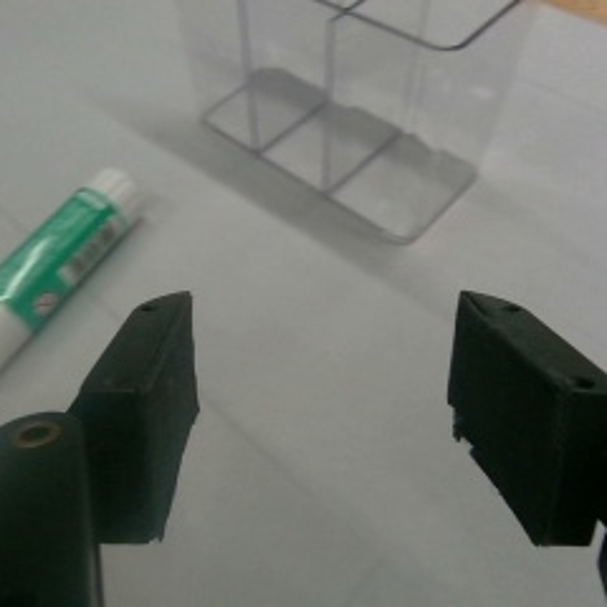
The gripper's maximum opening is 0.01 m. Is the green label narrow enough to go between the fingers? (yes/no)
No.
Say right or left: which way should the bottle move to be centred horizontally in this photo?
Right.
